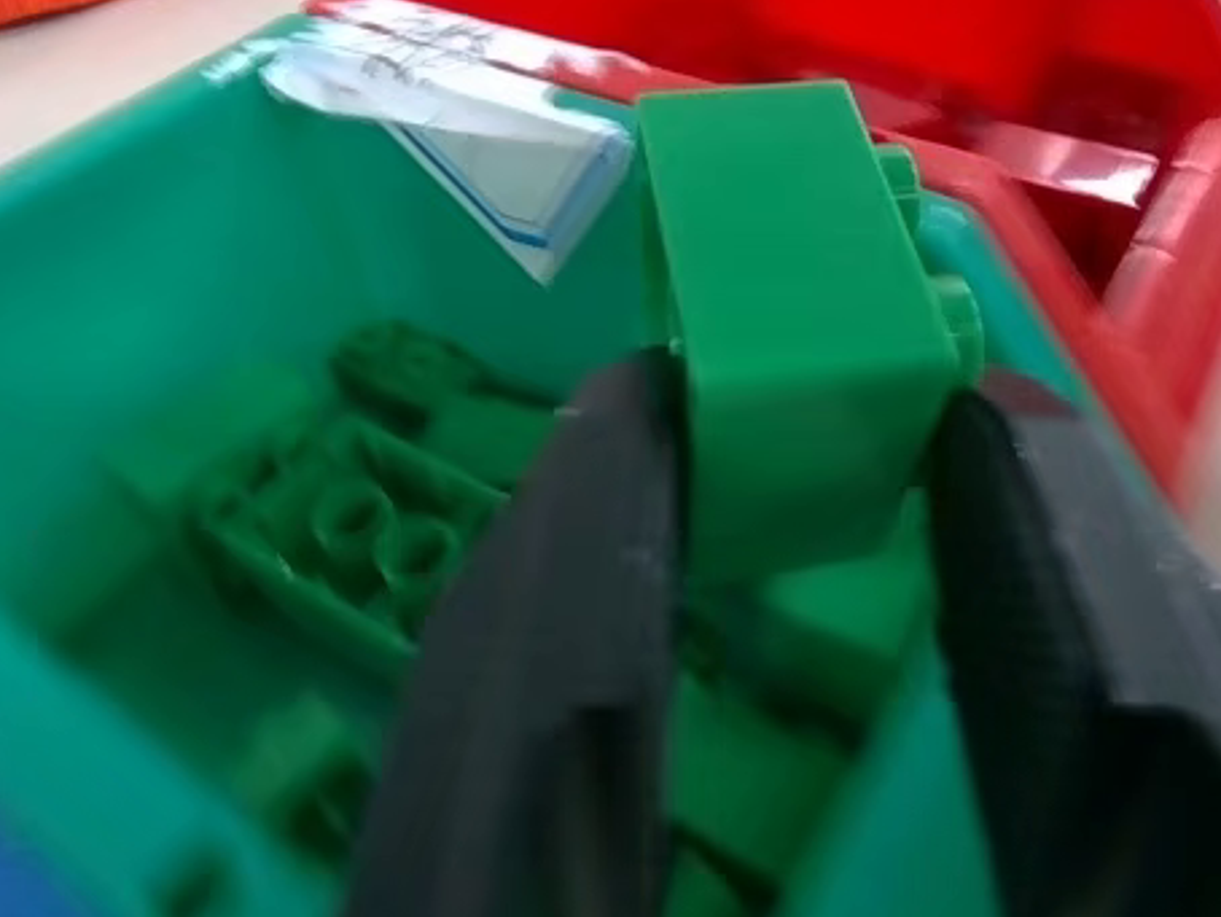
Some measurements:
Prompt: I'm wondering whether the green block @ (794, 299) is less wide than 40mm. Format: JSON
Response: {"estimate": true}

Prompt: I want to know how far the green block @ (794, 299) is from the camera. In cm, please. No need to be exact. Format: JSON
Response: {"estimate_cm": 9}

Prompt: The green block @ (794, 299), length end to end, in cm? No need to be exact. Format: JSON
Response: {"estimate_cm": 4}

